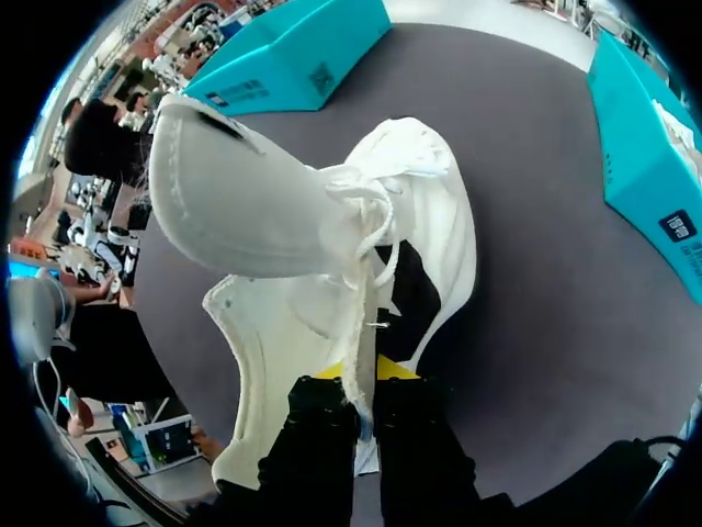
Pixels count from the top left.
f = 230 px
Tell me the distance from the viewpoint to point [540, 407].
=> 0.158 m from the camera.
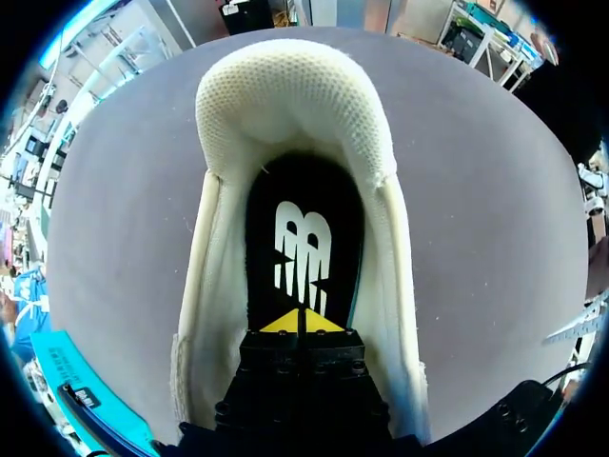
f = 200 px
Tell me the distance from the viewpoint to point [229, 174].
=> 0.062 m from the camera.
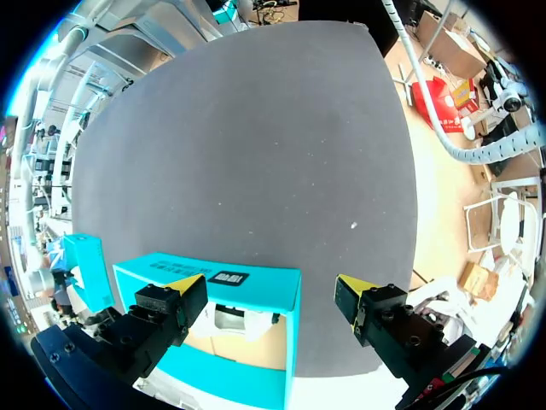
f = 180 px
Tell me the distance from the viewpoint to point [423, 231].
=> 0.922 m from the camera.
